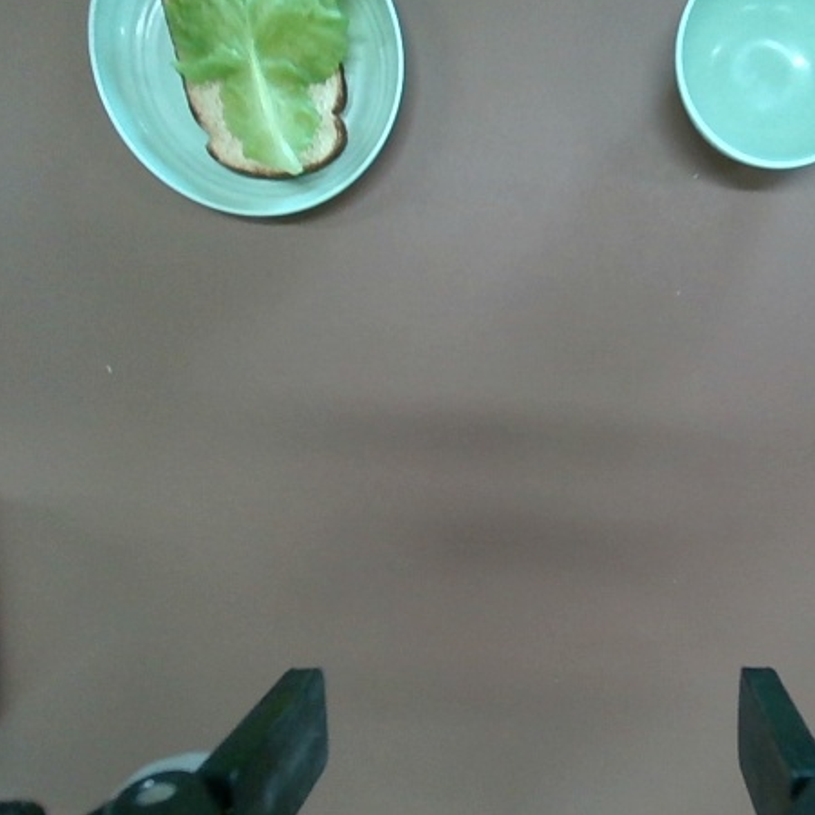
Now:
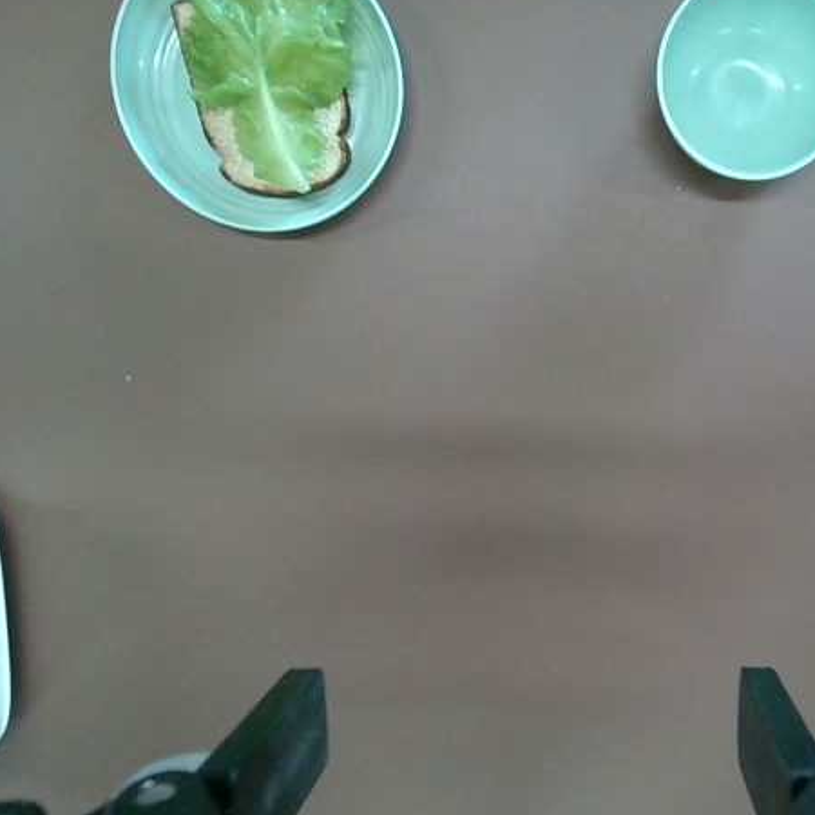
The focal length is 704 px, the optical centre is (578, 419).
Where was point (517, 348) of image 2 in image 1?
[521, 343]
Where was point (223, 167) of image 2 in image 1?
[210, 146]
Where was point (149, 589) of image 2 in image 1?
[133, 589]
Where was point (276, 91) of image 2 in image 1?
[267, 64]
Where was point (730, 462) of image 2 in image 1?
[744, 466]
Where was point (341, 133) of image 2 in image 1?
[337, 111]
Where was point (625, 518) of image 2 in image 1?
[632, 523]
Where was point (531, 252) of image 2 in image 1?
[538, 242]
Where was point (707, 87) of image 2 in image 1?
[728, 68]
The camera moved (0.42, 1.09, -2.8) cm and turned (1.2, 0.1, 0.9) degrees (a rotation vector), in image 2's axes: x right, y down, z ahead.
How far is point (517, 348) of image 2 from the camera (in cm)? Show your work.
Same point in image 1: (521, 343)
Lens distortion: small
Without the rotation = (521, 343) rotated by (-1.2, -0.1, -0.9) degrees = (519, 359)
Parallax in y = 359 - 348 = 11 px
Pixels from centre = 359 - 419 = -60 px
Depth = (focal length × move down - pixels from centre × move ahead) / parallax = (704 × 1.09 - (-60) × (-2.8)) / 11 = (767.36 - 168) / 11 = 599.36 / 11 = 54.5 cm
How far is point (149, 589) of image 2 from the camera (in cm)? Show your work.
Same point in image 1: (133, 589)
Lens distortion: small
Without the rotation = (133, 589) rotated by (-1.2, -0.1, -0.9) degrees = (132, 612)
Parallax in y = 612 - 589 = 23 px
Pixels from centre = 612 - 419 = 193 px
Depth = (focal length × move down - pixels from centre × move ahead) / parallax = (704 × 1.09 - 193 × (-2.8)) / 23 = (767.36 - (-540.4)) / 23 = 1307.76 / 23 = 56.9 cm
